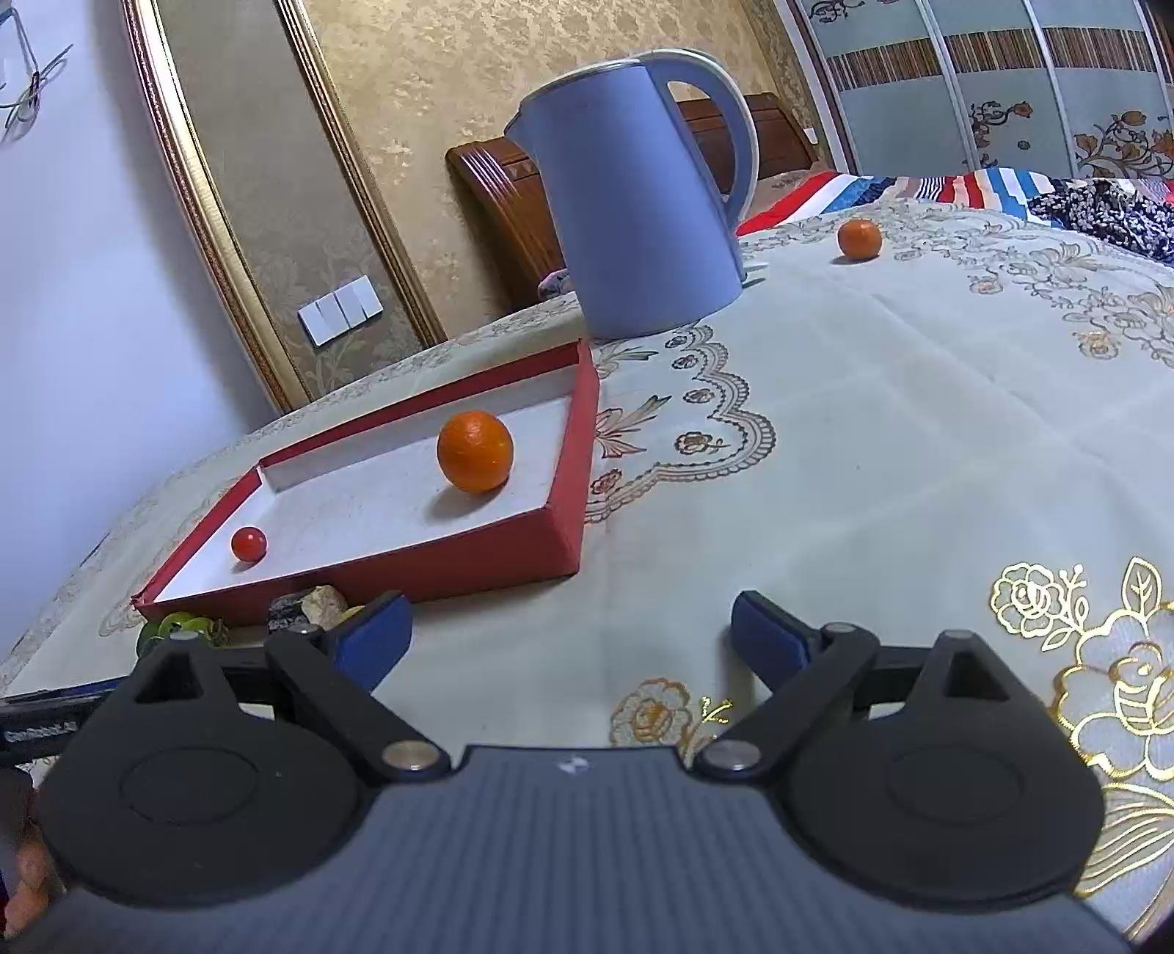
> In this gripper camera view, is the small orange near <475, 445> too wide to fit between fingers that open to 6 centimetres? True or false?
False.
> Which vertical direction in the frame gets the blue kettle over to the small red tomato near <250, 544>?
Down.
> If the robot picked up the red tray near <356, 508>, would it need to carry it left or right to reach the blue kettle?
Right.
> Picture the camera frozen in place: which way must the small red tomato near <250, 544> move to reach the horizontal centre of the image?
Right.
> one word, left or right: which side of the small orange near <475, 445> is the small red tomato near <250, 544> on in the picture?
Left.
> Is the small orange near <475, 445> farther from the camera or closer to it than the blue kettle?
Closer.
